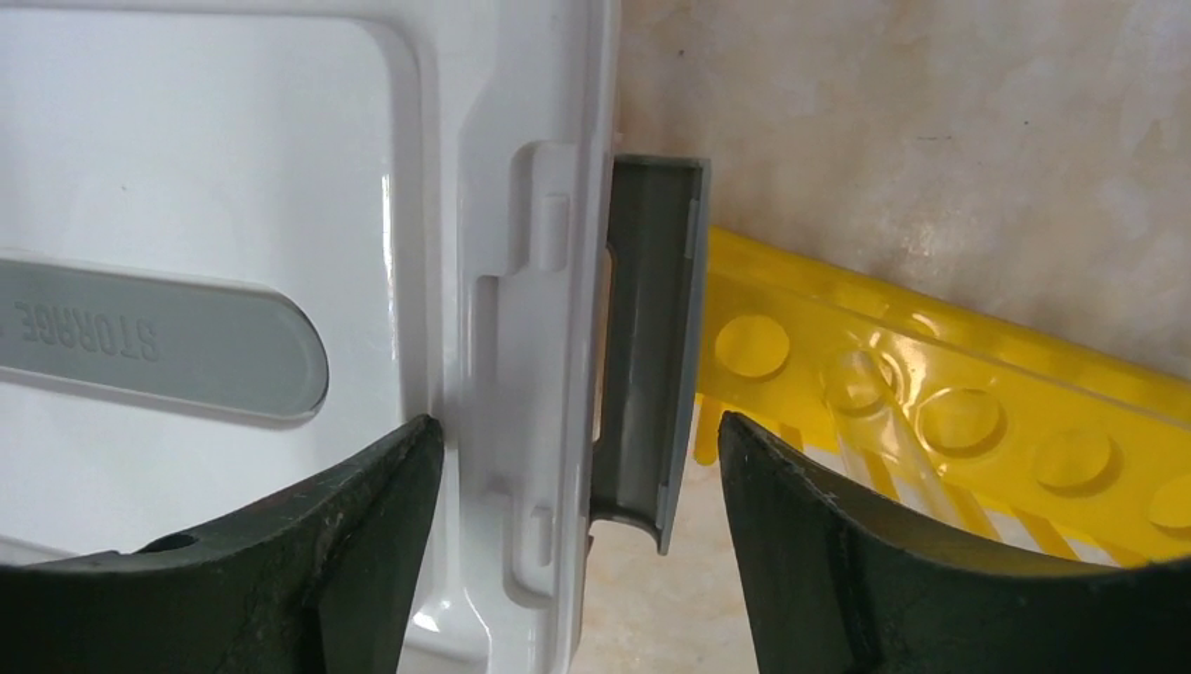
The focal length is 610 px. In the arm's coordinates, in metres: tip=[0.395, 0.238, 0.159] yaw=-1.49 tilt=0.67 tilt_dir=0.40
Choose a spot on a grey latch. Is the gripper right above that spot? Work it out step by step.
Grey latch: at (659, 186)
Spot straight below the gripper: (579, 424)
Gap right in the picture: about 0.016 m
Gap up in the picture: about 0.057 m
Picture right, in the arm's axes = (cos(yaw), sin(yaw)) = (cos(-1.49), sin(-1.49)) = (0.081, -0.997)
Picture up, in the arm's axes = (-sin(yaw), cos(yaw)) = (0.997, 0.081)
Move = gap right * picture right + gap up * picture up = 0.016 * (0.081, -0.997) + 0.057 * (0.997, 0.081) = (0.058, -0.011) m
Goal = tip + move = (0.395, 0.238) + (0.058, -0.011) = (0.453, 0.227) m
Length of the move = sqrt(0.058^2 + (-0.011)^2) = 0.059 m
Lined up (within 0.02 m)? 0.059 >= 0.02, so no
